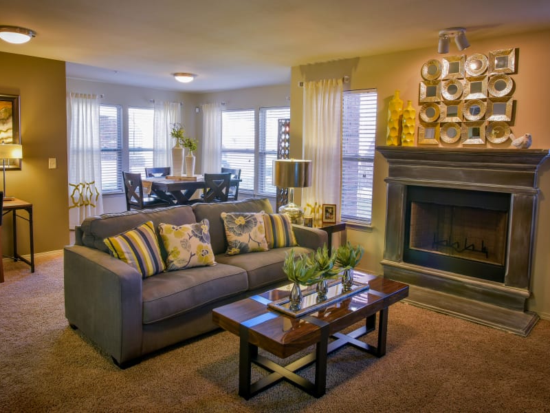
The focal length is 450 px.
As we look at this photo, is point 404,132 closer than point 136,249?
No

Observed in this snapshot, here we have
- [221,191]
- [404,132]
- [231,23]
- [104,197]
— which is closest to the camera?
[231,23]

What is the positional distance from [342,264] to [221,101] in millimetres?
5934

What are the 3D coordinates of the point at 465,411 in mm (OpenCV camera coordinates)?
(1045, 1121, 2475)

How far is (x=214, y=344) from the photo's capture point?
3193mm

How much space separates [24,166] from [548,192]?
5.46 m

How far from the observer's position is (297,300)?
8.89 ft

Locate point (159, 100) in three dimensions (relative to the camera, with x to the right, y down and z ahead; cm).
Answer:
(-216, -198, 829)

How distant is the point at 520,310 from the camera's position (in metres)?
3.93

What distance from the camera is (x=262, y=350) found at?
314 cm

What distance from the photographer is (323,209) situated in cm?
501

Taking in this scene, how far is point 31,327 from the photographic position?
3392mm

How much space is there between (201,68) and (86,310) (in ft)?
12.4

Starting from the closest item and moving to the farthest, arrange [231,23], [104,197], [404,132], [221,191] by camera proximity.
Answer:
[231,23] → [404,132] → [221,191] → [104,197]

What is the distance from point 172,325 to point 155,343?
0.16 meters

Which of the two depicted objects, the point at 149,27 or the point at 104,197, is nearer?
the point at 149,27

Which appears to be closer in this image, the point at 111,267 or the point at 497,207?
the point at 111,267

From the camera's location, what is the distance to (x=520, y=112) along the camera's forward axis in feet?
12.8

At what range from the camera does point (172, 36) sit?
162 inches

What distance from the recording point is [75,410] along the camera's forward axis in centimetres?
235

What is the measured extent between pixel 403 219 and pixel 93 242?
2.99 meters

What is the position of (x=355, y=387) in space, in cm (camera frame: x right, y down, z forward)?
(48, 108, 267)

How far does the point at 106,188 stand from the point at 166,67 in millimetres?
2878
